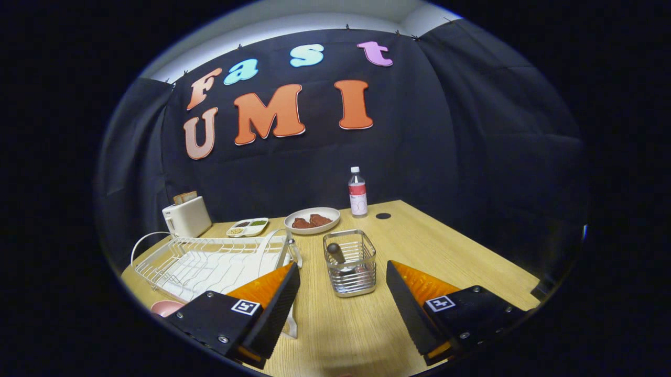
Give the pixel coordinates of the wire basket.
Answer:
(349, 263)

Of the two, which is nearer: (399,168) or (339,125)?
(339,125)

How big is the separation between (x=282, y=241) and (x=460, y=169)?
0.90 metres

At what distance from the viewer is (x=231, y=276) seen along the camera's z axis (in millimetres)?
272

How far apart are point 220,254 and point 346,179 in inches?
23.79

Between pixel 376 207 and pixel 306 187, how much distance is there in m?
0.33

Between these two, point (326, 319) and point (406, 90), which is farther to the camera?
point (406, 90)

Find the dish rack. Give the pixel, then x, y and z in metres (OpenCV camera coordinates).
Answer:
(209, 259), at (-0.349, 0.197, 0.330)

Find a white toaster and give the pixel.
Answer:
[187,217]

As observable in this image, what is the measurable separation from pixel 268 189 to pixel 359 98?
2.140 feet

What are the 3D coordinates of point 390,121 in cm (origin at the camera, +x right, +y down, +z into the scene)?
(23.7, -40.4, 71.9)

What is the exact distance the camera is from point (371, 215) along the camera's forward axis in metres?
0.61

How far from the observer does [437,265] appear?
27.1 centimetres

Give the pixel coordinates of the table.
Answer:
(451, 256)

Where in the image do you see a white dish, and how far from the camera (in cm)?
[312,219], 60.4 cm

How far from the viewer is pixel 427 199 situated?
810mm

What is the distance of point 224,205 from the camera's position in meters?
0.75

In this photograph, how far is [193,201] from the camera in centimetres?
51.1

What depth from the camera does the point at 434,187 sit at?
79.5 centimetres

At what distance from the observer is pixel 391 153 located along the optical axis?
0.76 metres

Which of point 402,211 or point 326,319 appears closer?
point 326,319

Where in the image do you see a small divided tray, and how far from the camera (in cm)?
(247, 227), 57.8 cm

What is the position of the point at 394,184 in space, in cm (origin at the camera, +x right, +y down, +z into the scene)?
(26.3, -6.0, 79.4)
